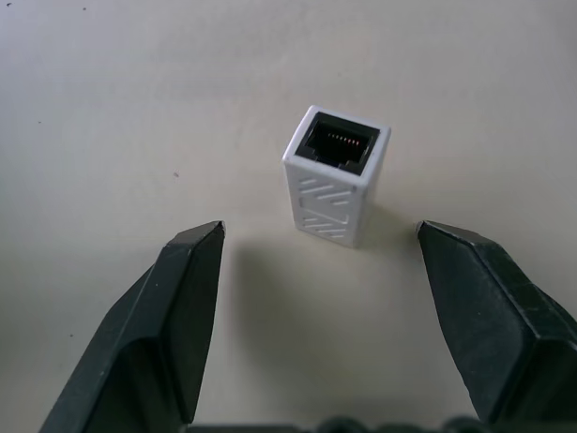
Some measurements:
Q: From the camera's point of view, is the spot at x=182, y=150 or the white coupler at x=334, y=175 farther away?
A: The spot at x=182, y=150, I'd say.
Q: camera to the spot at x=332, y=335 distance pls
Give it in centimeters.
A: Roughly 9.5 centimeters.
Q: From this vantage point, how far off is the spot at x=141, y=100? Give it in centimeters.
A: It's 13.3 centimeters away.
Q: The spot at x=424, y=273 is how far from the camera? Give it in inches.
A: 4.0 inches.
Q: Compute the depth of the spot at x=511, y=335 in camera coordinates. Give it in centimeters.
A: 6.1 centimeters, roughly.
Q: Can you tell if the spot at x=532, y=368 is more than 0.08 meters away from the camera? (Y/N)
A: N
